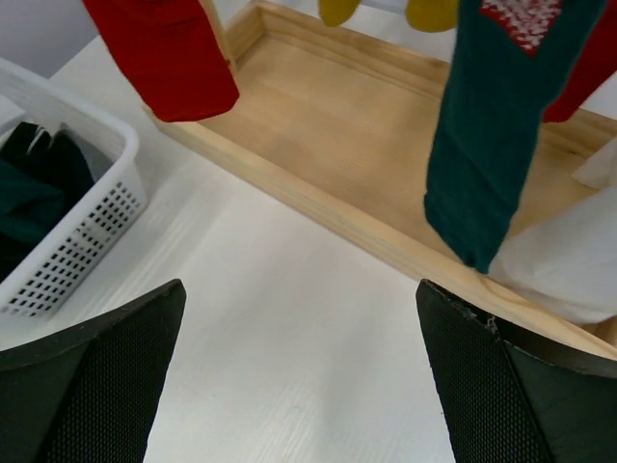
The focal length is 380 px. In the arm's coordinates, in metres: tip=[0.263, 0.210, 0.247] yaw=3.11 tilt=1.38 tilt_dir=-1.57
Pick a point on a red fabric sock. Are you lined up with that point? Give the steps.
Red fabric sock: at (161, 43)
Where the gripper would land if it went straight down: (336, 376)
Gap right in the image ≈ -0.099 m
Gap up in the image ≈ 0.183 m
Image right, in the arm's axes = (cos(yaw), sin(yaw)) = (cos(3.11), sin(3.11)) = (-1.000, 0.032)
Image up, in the arm's axes = (-sin(yaw), cos(yaw)) = (-0.032, -1.000)
Move = gap right × image right + gap up × image up = -0.099 × (-1.000, 0.032) + 0.183 × (-0.032, -1.000) = (0.093, -0.186) m
Goal = tip + move = (0.263, 0.210) + (0.093, -0.186) = (0.356, 0.024) m
Distance to move = √(0.093² + (-0.186)²) = 0.208 m
Lined up (within 0.02 m)? 0.208 ≥ 0.02, so no
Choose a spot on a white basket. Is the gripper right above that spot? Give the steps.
White basket: at (59, 264)
Where the gripper would land if it went straight down: (336, 376)
Gap right in the image ≈ -0.272 m
Gap up in the image ≈ 0.101 m
Image right, in the arm's axes = (cos(yaw), sin(yaw)) = (cos(3.11), sin(3.11)) = (-1.000, 0.032)
Image up, in the arm's axes = (-sin(yaw), cos(yaw)) = (-0.032, -1.000)
Move = gap right × image right + gap up × image up = -0.272 × (-1.000, 0.032) + 0.101 × (-0.032, -1.000) = (0.269, -0.110) m
Goal = tip + move = (0.263, 0.210) + (0.269, -0.110) = (0.532, 0.100) m
Distance to move = √(0.269² + (-0.110)²) = 0.291 m
Lined up (within 0.02 m)? 0.291 ≥ 0.02, so no
